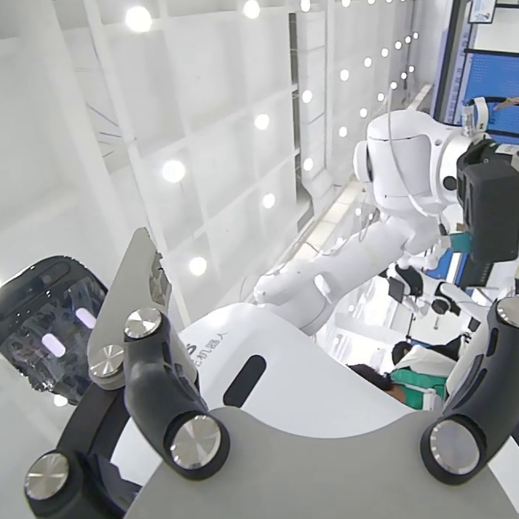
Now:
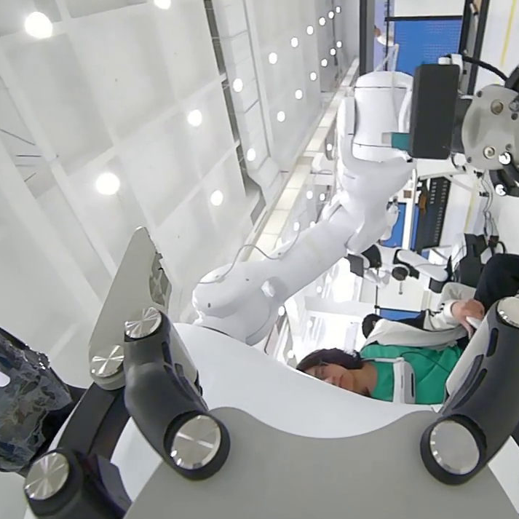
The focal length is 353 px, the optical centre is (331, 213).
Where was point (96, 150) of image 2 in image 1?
[170, 138]
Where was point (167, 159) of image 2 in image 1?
[230, 155]
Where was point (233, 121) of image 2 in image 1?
[296, 130]
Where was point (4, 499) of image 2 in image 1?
[24, 449]
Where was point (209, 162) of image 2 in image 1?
[267, 165]
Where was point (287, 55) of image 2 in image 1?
[358, 74]
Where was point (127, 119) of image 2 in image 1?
[202, 113]
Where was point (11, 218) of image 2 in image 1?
[86, 187]
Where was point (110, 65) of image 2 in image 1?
[196, 62]
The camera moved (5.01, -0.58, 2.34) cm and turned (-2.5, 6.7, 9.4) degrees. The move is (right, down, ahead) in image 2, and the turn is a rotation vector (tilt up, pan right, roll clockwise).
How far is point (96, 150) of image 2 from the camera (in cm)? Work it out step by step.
Same point in image 1: (170, 138)
Lens distortion: small
Without the rotation = (170, 138) rotated by (2.5, -6.7, -9.4) degrees = (103, 149)
Shift in x = 103 - 96 = 7 px, too small to triangulate
Estimated depth ≈ 354.3 cm
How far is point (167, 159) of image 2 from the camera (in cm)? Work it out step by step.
Same point in image 1: (230, 155)
Lens distortion: small
Without the rotation = (230, 155) rotated by (2.5, -6.7, -9.4) degrees = (173, 158)
Shift in x = 173 - 167 = 6 px, too small to triangulate
Estimated depth ≈ 426.3 cm
